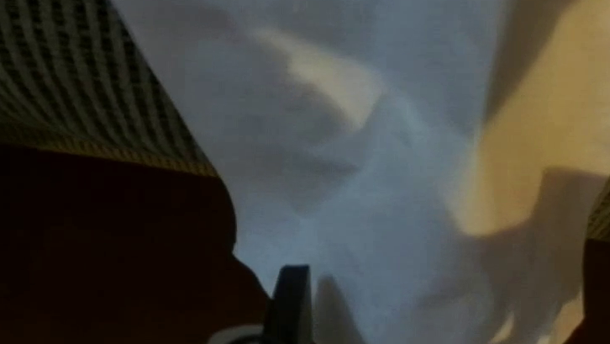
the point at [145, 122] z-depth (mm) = 183
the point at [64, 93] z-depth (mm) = 178
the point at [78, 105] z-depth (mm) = 181
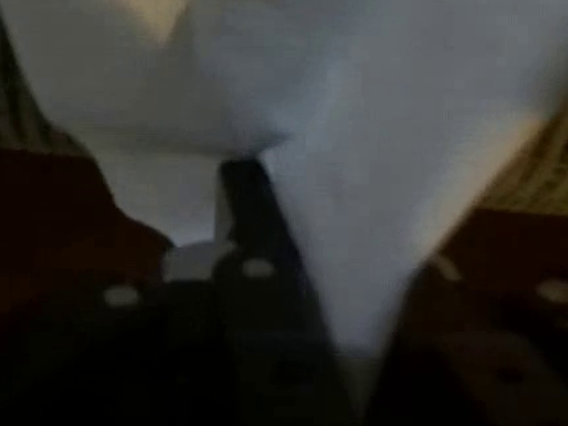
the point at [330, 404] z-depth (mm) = 98
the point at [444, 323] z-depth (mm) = 120
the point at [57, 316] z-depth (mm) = 114
